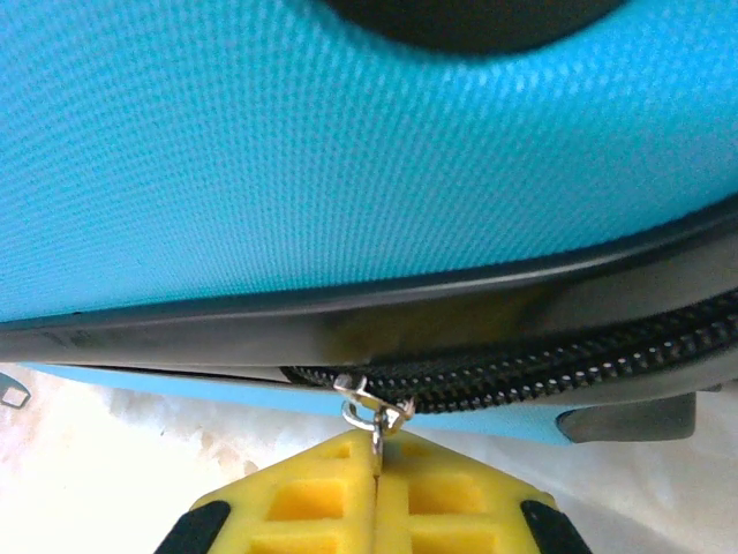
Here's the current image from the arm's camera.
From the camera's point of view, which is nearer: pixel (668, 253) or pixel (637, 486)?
pixel (668, 253)
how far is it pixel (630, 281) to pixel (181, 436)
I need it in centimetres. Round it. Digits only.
24
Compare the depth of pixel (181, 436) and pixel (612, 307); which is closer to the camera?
pixel (612, 307)
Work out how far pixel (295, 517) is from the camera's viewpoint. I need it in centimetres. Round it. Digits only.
7
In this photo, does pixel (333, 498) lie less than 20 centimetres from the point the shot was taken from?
yes
